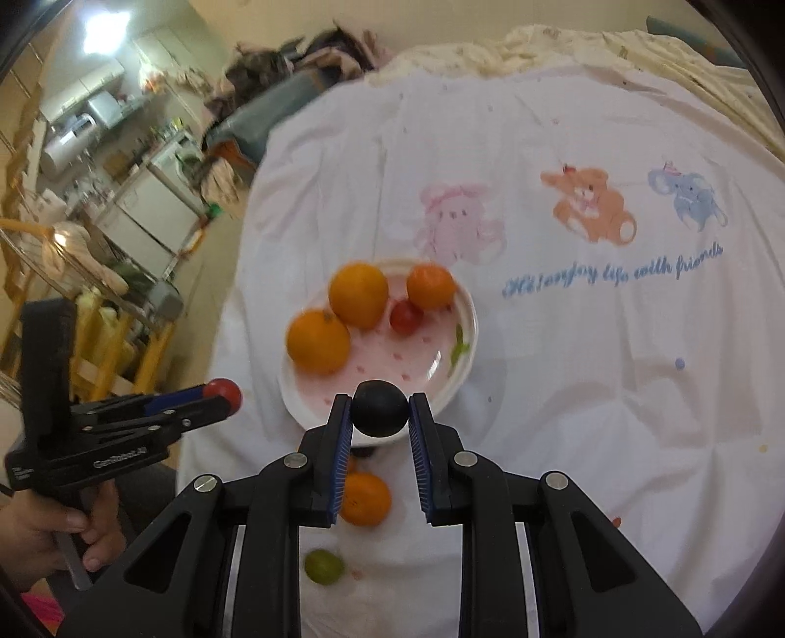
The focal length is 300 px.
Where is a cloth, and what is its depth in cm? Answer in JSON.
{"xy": [589, 368], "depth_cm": 19.6}
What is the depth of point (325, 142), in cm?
53.7
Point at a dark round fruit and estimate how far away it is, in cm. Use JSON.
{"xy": [380, 409], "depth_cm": 11.3}
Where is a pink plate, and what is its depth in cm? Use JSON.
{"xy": [461, 314], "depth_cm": 25.9}
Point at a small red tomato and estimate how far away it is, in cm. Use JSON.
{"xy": [406, 317], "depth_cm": 27.7}
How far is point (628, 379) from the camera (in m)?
0.178
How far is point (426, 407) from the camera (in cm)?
10.9
